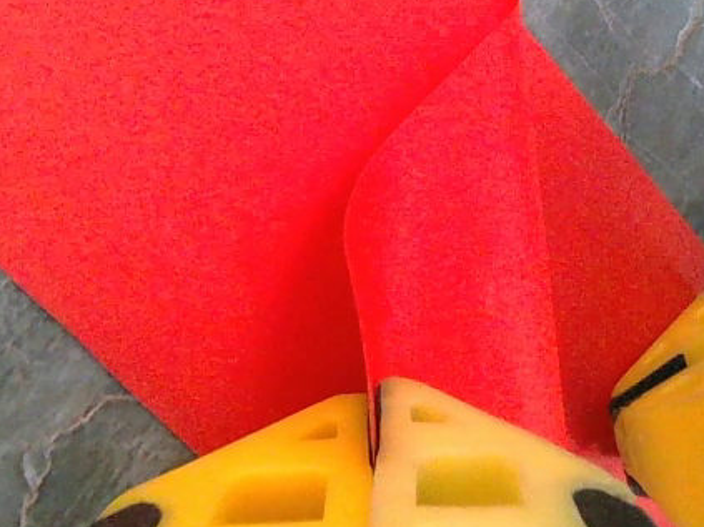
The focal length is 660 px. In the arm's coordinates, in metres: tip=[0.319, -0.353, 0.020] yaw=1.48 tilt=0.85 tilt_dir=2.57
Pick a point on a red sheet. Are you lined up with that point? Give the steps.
Red sheet: pixel (173, 44)
Going straight down, the gripper lands at: (371, 417)
Offset right in the image ≈ -0.033 m
Offset up in the image ≈ 0.054 m
Image right, in the arm's axes = (cos(yaw), sin(yaw)) = (cos(1.48), sin(1.48)) = (0.091, 0.996)
Image up, in the arm's axes = (-sin(yaw), cos(yaw)) = (-0.996, 0.091)
Move = offset right × image right + offset up × image up = -0.033 × (0.091, 0.996) + 0.054 × (-0.996, 0.091) = (-0.057, -0.028) m
New position = tip + move = (0.319, -0.353) + (-0.057, -0.028) = (0.262, -0.381) m
Distance to move = √((-0.057)² + (-0.028)²) = 0.064 m
Lined up (within 0.02 m)? 0.064 ≥ 0.02, so no
